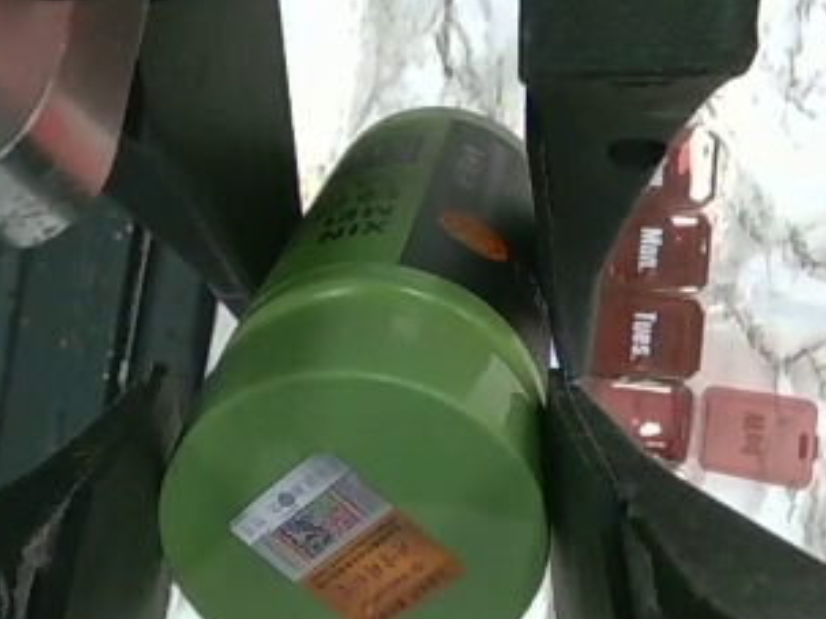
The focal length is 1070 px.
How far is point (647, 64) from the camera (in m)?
0.097
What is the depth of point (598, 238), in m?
0.158
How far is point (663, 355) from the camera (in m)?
0.356
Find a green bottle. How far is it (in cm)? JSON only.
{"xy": [350, 505], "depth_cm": 13.1}
